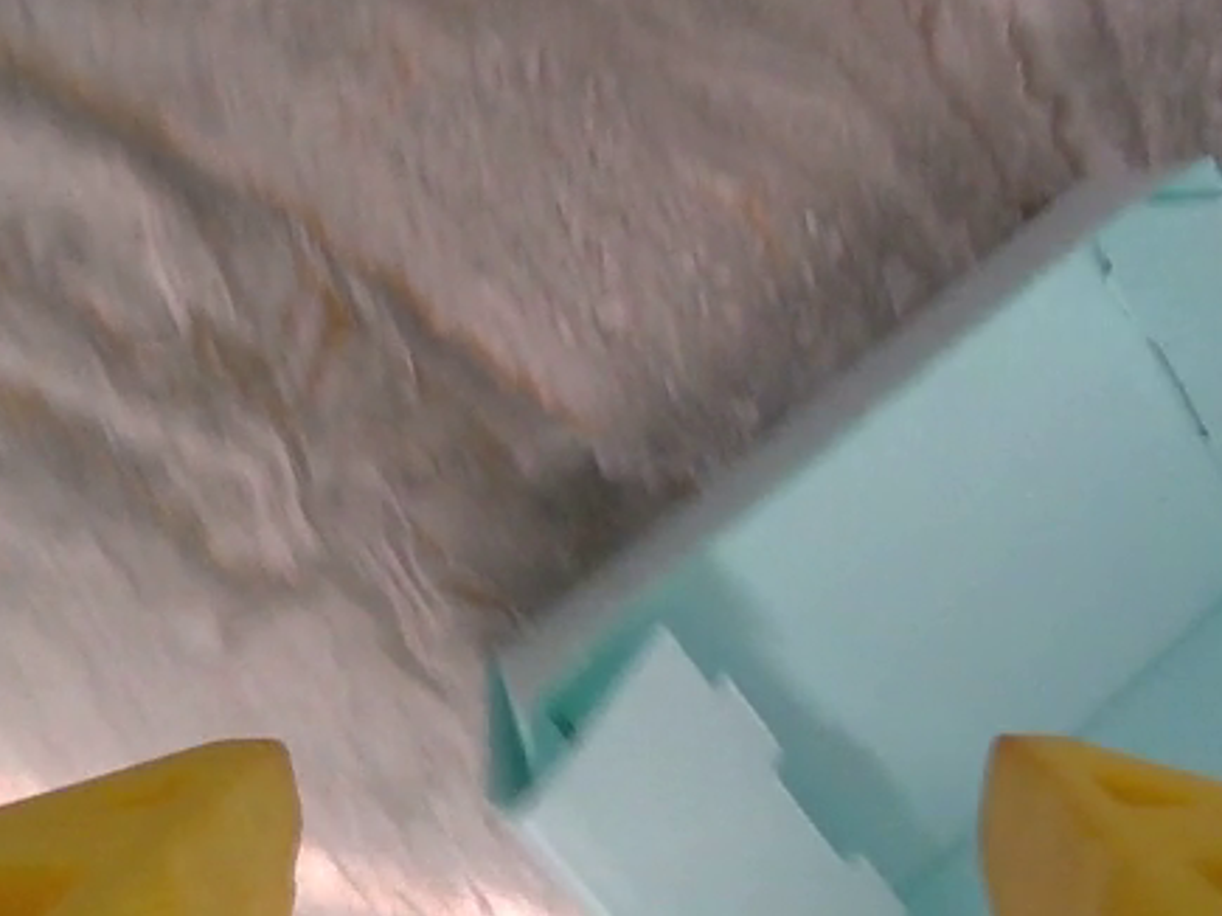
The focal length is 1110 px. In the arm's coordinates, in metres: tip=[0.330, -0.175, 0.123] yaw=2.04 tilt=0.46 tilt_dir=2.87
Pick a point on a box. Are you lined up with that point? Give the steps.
Box: pixel (1116, 507)
Where the gripper would land: (442, 527)
Offset right in the picture ≈ 0.144 m
Offset up in the picture ≈ -0.007 m
Picture right, in the arm's axes = (cos(yaw), sin(yaw)) = (cos(2.04), sin(2.04)) = (-0.452, 0.892)
Picture up, in the arm's axes = (-sin(yaw), cos(yaw)) = (-0.892, -0.452)
Move = offset right * picture right + offset up * picture up = 0.144 * (-0.452, 0.892) + (-0.007) * (-0.892, -0.452) = (-0.059, 0.132) m
Goal = tip + move = (0.330, -0.175) + (-0.059, 0.132) = (0.271, -0.043) m
Length of the move = sqrt((-0.059)^2 + 0.132^2) = 0.145 m
Lined up (within 0.02 m)? 0.145 >= 0.02, so no
